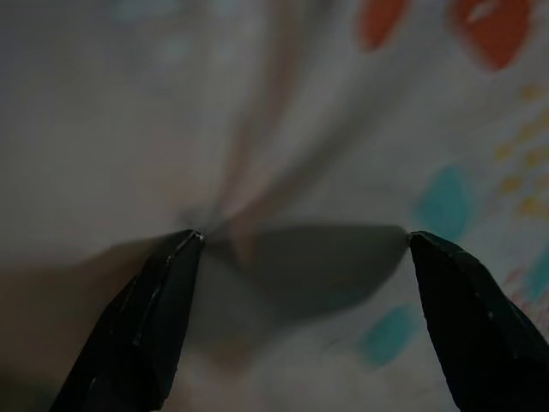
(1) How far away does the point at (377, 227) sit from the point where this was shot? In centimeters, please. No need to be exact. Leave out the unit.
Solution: 11
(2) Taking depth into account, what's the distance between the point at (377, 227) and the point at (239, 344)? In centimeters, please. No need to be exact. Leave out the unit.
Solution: 6
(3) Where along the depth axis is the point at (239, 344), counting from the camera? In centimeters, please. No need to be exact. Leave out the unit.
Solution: 11
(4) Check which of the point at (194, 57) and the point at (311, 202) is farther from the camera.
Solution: point at (311, 202)
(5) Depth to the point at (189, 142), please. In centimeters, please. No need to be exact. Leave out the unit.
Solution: 9
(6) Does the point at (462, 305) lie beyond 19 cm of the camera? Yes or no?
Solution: No.
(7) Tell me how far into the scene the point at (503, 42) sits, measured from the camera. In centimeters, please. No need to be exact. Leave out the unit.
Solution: 10
